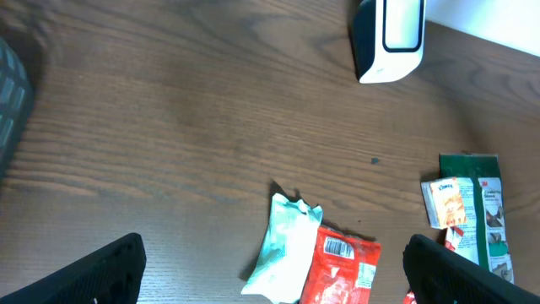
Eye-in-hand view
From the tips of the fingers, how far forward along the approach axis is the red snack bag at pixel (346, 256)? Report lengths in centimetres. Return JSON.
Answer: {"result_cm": 20}
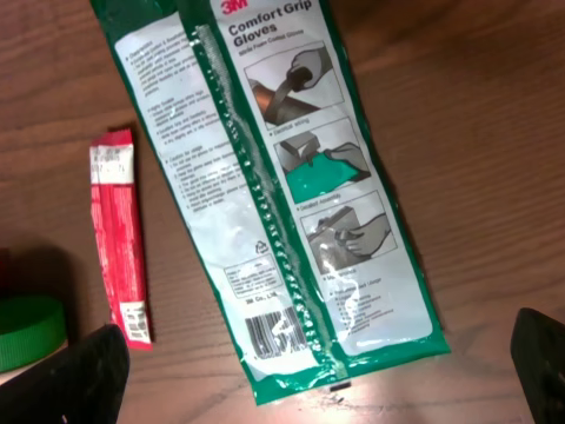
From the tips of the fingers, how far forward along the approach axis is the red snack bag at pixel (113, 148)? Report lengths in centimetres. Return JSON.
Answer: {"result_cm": 17}
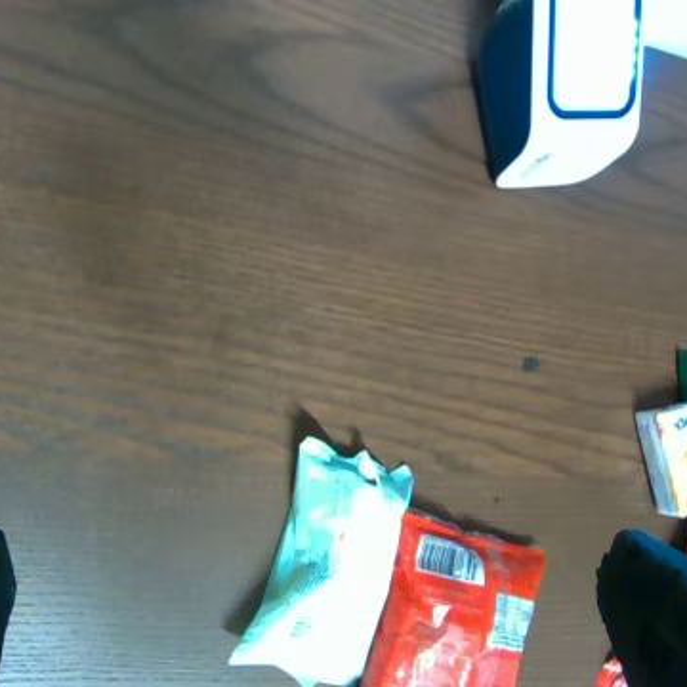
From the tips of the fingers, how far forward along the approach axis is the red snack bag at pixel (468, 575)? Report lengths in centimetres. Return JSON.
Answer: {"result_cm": 20}
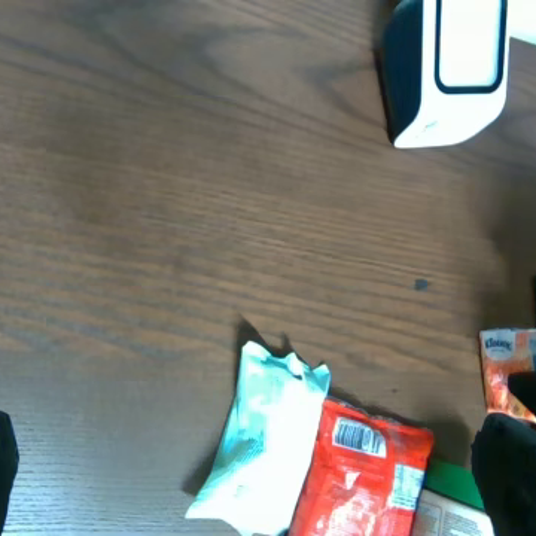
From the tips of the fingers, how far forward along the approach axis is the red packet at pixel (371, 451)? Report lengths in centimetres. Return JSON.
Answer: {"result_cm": 19}
